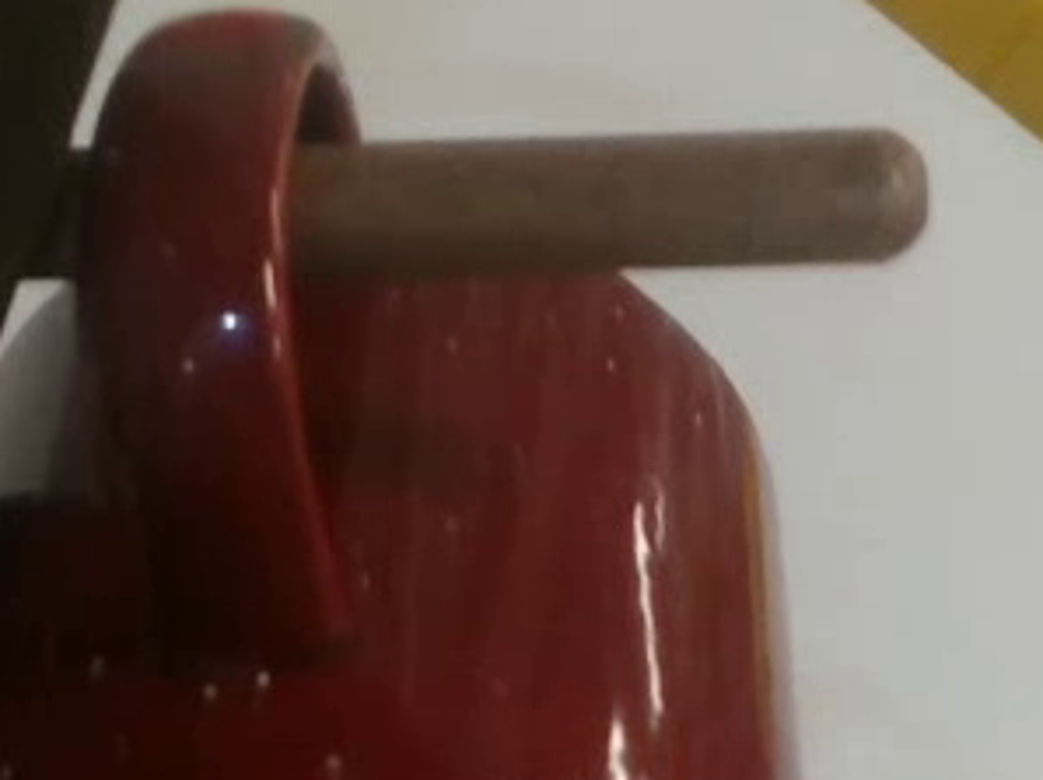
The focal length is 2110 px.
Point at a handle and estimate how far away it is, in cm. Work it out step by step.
Location: (211, 106)
Endpoints: (208, 648), (222, 15)
Size in the image = sqrt((222 - 208)^2 + (648 - 15)^2) = 633 px
Physical size ≈ 4.8 cm
Depth = focal length * physical size / size in the image = 2110 * 4.8 / 633 = 16.0 cm
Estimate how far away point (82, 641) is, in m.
0.16
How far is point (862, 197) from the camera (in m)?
0.14
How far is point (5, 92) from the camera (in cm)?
13.5
